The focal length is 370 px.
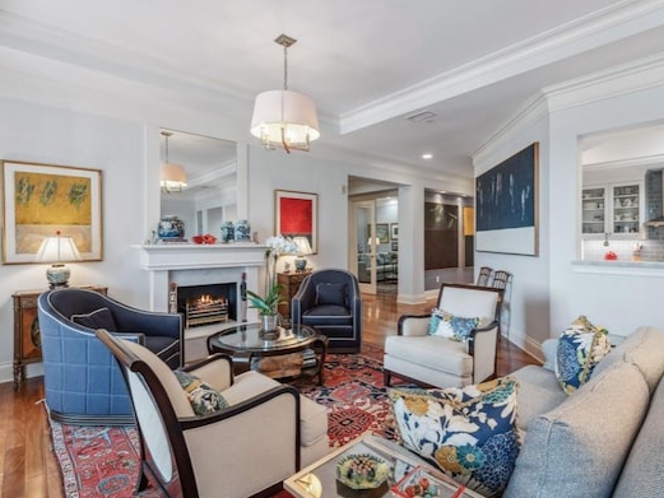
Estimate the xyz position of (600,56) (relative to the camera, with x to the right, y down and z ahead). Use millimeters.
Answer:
(2162, -1543, 2770)

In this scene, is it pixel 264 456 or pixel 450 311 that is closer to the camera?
pixel 264 456

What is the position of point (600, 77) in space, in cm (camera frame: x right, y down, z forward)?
(237, -151, 304)

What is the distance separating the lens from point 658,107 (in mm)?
2822

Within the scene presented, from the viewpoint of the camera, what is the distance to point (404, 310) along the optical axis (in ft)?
22.1

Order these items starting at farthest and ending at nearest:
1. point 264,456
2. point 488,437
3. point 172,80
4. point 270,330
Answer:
1. point 172,80
2. point 270,330
3. point 264,456
4. point 488,437

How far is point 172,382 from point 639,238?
7.00m

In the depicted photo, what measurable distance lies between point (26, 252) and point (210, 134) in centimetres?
221

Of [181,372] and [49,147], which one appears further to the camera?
[49,147]

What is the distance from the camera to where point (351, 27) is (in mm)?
2815

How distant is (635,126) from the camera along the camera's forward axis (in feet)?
9.79

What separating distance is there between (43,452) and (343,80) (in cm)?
379

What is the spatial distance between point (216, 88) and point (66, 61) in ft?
4.23

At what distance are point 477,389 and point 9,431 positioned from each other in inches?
121

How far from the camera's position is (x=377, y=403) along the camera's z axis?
9.39 feet

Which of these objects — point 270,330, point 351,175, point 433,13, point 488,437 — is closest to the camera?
point 488,437

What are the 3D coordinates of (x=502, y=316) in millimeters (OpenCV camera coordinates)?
(2307, 902, 4800)

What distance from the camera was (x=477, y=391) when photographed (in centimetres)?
119

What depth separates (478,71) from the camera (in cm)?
339

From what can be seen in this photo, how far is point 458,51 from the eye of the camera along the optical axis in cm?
314

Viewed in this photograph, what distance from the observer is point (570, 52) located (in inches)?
110

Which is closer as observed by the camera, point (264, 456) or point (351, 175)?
point (264, 456)

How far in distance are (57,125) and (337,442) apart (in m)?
3.88
